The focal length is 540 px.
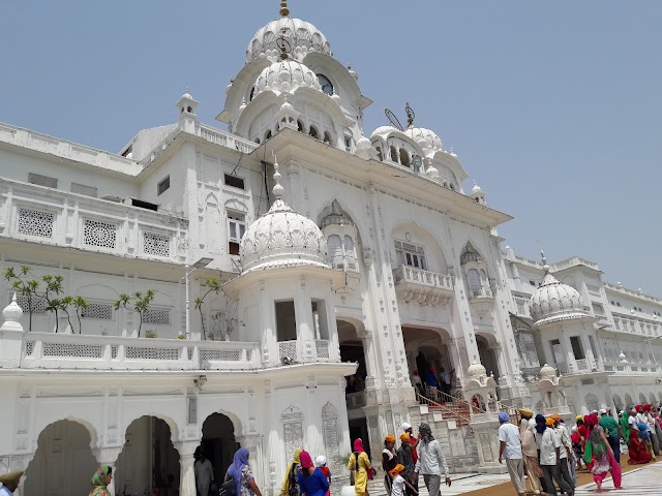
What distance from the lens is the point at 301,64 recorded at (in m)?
27.0

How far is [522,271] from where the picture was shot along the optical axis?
40125 mm

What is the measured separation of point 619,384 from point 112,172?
33865 mm

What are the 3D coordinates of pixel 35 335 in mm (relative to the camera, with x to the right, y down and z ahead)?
(-6950, 2057, 12609)

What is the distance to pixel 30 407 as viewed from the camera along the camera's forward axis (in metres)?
12.3

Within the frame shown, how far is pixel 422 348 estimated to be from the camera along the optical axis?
3045 centimetres

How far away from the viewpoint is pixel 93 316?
56.2ft

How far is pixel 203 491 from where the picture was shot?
49.2 ft

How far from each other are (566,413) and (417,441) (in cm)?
1496

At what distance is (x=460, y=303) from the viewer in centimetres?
2709

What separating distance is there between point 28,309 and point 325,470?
1186cm

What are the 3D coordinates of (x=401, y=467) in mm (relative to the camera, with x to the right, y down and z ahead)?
(1085, 3365, 8203)

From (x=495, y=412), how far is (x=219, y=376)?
32.2ft

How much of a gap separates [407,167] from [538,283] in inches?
752

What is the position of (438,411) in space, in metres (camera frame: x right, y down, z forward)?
(4.23, 6.48, 21.17)

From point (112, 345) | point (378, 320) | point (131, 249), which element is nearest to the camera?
point (112, 345)

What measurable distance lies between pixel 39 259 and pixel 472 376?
17.6 meters

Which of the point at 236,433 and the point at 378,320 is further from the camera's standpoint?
the point at 378,320

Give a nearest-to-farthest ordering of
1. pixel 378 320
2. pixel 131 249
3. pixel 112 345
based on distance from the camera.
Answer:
pixel 112 345
pixel 131 249
pixel 378 320

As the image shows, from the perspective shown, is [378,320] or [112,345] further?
[378,320]

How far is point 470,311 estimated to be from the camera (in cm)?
2778

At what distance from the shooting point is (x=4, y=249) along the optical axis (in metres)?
15.9

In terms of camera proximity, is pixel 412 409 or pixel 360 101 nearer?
pixel 412 409
